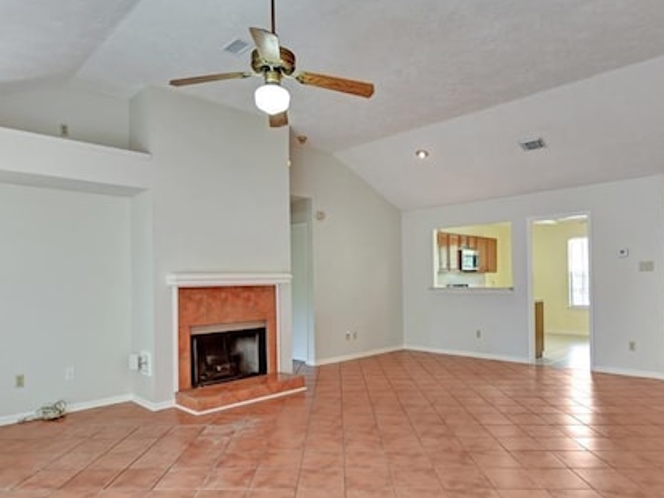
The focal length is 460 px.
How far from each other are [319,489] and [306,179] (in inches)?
181

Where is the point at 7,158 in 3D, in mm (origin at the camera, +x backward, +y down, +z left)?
(-3581, -693, 2526)

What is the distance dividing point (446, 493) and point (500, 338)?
4635mm

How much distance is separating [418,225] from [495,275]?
9.54 ft

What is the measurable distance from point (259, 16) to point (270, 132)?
2004 millimetres

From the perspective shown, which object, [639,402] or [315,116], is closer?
[639,402]

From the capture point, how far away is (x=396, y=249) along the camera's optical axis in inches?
309

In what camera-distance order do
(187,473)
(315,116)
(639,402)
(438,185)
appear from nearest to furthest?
(187,473) < (639,402) < (315,116) < (438,185)

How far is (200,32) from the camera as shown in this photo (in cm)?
348

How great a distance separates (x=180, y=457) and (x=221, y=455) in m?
0.28

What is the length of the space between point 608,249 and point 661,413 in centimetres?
246

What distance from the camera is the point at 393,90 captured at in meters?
4.72

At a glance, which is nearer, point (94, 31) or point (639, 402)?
point (94, 31)

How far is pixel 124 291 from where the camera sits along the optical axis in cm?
460

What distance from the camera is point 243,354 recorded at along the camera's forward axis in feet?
16.6

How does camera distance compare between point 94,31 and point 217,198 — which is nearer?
point 94,31

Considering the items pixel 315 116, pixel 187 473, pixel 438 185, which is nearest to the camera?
pixel 187 473

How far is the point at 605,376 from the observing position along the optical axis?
5612mm

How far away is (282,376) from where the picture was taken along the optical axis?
196 inches

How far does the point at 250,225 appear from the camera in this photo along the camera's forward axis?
5039 mm

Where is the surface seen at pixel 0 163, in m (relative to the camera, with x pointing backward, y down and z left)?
(-3.55, -0.65, 2.55)

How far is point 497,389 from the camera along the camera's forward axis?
498 cm

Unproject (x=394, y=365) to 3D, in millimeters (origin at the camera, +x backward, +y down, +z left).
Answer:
(-6366, 1647, -869)
